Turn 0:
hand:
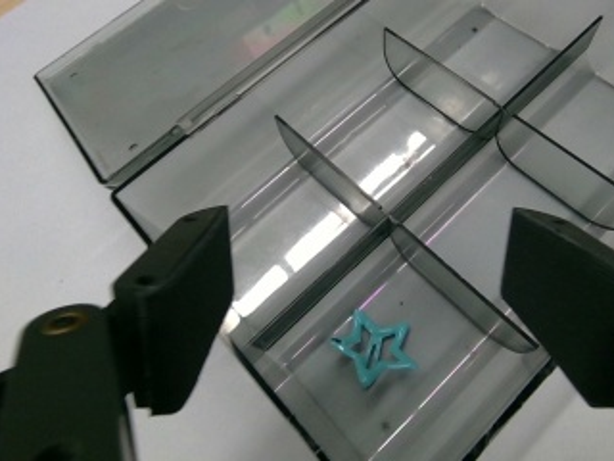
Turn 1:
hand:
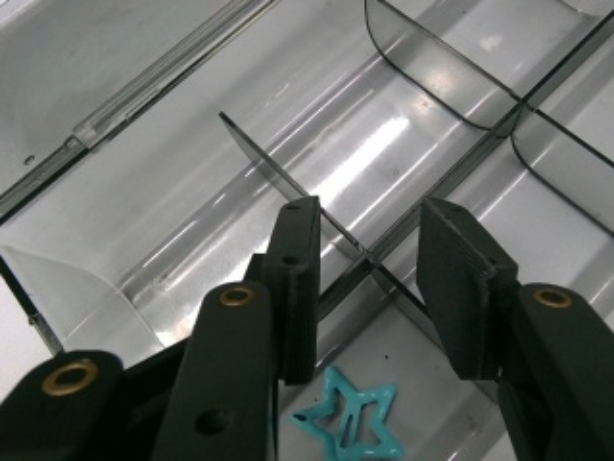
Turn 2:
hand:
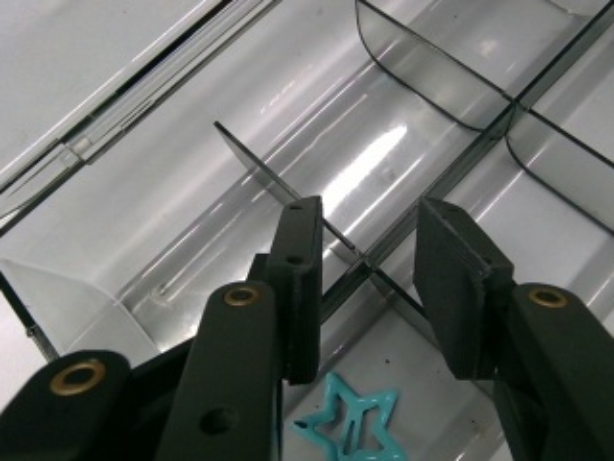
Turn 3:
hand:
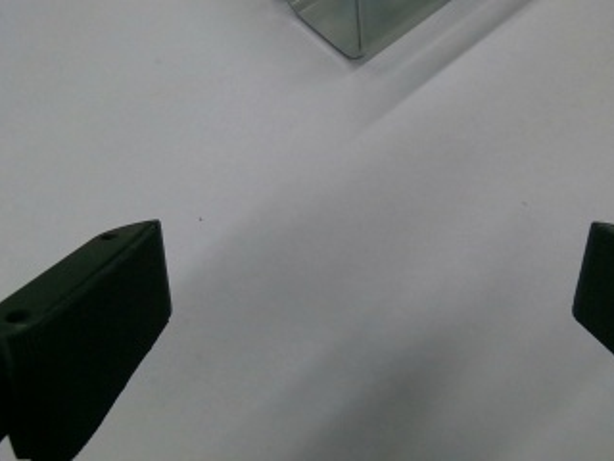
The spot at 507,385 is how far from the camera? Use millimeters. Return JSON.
{"estimate_mm": 129}
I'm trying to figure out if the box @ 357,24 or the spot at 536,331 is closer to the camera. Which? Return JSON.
{"estimate": "spot at 536,331"}
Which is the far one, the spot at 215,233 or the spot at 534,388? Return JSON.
{"estimate": "spot at 215,233"}
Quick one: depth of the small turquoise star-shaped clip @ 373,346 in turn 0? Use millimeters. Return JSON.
{"estimate_mm": 143}
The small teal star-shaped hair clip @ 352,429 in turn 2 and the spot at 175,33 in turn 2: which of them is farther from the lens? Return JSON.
{"estimate": "spot at 175,33 in turn 2"}
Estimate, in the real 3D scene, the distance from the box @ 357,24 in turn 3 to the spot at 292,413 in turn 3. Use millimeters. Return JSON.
{"estimate_mm": 143}
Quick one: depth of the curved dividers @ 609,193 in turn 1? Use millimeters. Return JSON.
{"estimate_mm": 106}
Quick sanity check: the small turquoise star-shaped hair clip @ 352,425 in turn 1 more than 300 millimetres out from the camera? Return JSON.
{"estimate": false}
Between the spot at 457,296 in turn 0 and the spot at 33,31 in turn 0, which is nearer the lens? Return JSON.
{"estimate": "spot at 457,296 in turn 0"}
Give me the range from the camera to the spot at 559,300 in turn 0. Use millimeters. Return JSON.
{"estimate_mm": 75}
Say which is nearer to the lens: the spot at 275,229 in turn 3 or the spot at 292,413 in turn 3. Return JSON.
{"estimate": "spot at 292,413 in turn 3"}
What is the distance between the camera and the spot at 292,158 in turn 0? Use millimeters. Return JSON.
{"estimate_mm": 180}
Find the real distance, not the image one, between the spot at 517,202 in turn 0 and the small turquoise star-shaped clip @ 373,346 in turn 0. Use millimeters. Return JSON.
{"estimate_mm": 79}
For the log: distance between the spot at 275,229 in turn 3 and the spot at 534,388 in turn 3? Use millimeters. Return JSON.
{"estimate_mm": 106}
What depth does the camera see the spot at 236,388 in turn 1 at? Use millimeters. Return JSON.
{"estimate_mm": 49}
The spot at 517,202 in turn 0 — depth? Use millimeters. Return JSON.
{"estimate_mm": 156}
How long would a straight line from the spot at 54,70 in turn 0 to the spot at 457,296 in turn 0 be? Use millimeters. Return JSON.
{"estimate_mm": 224}
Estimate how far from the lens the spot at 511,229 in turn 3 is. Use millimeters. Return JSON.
{"estimate_mm": 147}
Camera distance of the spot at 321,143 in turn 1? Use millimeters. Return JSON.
{"estimate_mm": 141}
